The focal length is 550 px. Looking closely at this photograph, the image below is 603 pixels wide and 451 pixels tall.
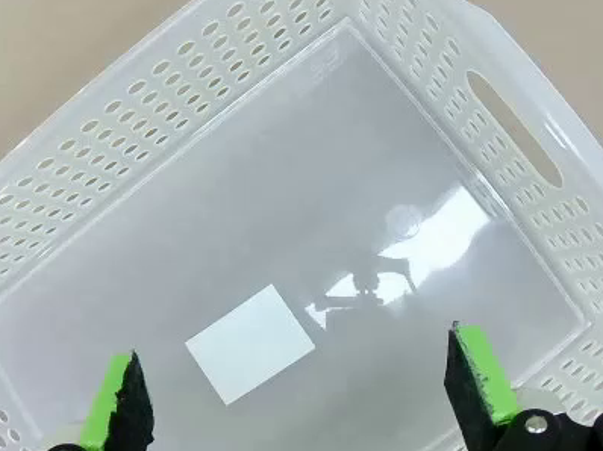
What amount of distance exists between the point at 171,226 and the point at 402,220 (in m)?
0.112

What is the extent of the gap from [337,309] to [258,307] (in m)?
0.037

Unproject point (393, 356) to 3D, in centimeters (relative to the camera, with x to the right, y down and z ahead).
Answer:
(4.4, 6.3, 25.5)

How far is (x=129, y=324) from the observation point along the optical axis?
26.2 cm

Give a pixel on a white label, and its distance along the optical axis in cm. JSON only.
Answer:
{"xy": [252, 341], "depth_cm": 25.8}

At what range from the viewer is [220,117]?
0.880 ft

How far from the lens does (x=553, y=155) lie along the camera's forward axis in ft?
0.641

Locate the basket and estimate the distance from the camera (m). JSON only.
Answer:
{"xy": [244, 38], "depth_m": 0.234}

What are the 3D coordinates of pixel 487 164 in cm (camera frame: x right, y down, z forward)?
(8.9, -2.8, 25.3)

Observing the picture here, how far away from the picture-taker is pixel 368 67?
0.267 meters

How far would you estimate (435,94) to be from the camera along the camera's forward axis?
0.249 metres

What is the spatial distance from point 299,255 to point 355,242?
0.089ft

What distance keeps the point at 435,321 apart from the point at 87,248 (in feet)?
0.578

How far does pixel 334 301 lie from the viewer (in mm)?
258

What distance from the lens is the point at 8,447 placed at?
0.804 ft

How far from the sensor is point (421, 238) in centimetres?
25.8
